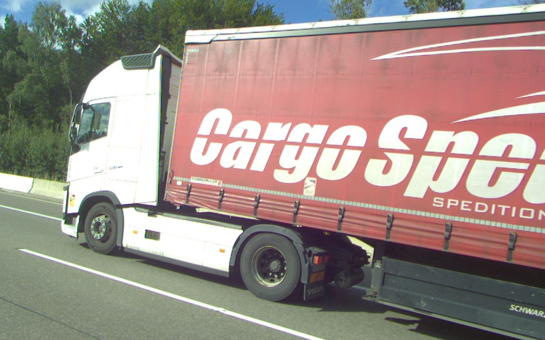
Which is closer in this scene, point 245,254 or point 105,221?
point 245,254

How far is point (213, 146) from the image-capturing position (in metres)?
7.05

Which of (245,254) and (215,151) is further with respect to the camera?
(215,151)

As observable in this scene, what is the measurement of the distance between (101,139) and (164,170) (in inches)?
58.7

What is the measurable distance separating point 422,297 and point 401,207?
1176 millimetres

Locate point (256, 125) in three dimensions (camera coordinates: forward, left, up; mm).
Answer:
(6738, 263, 664)

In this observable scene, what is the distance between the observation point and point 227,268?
6.70 meters

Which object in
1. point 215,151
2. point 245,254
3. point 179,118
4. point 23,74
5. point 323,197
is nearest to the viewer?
point 323,197

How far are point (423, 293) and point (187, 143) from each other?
4235 millimetres

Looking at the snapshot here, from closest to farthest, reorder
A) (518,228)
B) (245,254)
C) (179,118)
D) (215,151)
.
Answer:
(518,228) < (245,254) < (215,151) < (179,118)

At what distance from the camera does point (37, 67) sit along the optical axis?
56430mm

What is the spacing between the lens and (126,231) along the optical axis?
7727 millimetres

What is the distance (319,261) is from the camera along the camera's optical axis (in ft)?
20.7

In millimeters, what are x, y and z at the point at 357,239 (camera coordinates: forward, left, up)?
(7561, -1441, -1163)

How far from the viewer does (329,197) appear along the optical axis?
6.08m

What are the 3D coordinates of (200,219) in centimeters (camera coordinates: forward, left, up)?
(737, 125, -83)

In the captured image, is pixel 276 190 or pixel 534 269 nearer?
pixel 534 269

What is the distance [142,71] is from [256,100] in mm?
2666

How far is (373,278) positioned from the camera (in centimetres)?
725

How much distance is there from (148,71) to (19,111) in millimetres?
62277

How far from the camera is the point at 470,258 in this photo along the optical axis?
18.3 ft

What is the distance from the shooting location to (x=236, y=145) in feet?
22.4

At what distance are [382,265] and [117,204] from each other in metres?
4.84
